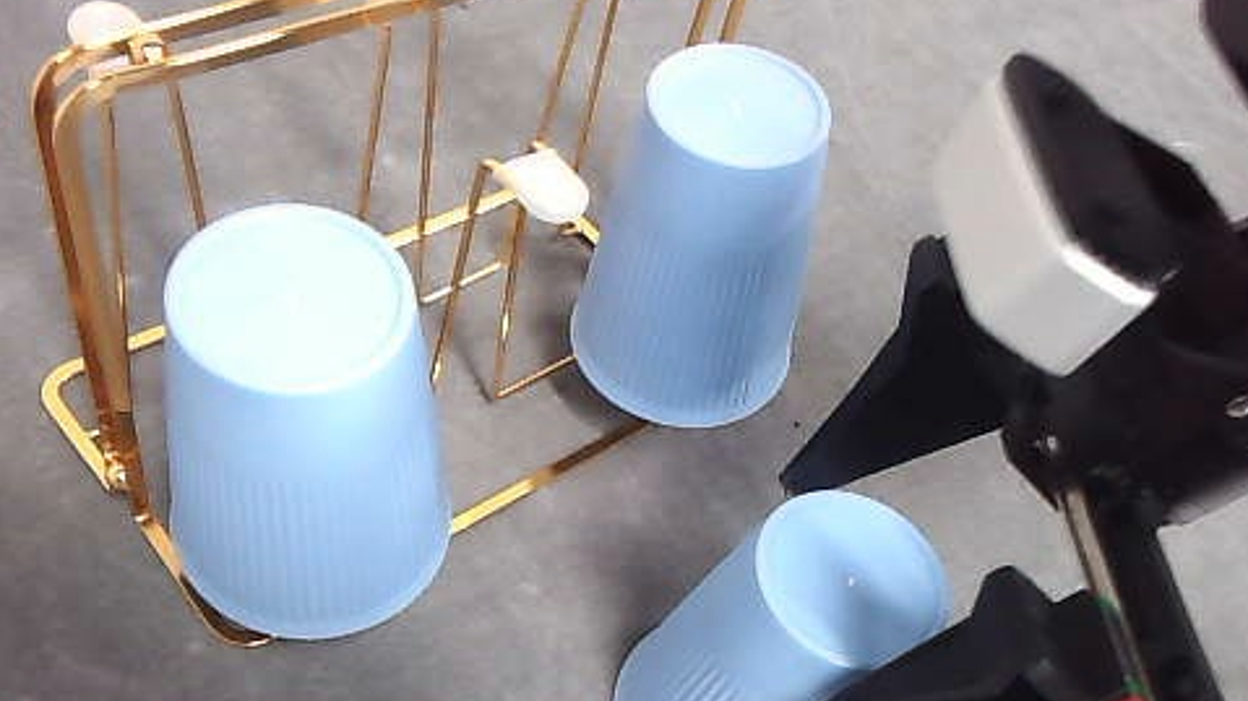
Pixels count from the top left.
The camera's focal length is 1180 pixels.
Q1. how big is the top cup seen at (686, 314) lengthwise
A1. approx. 12.6 cm

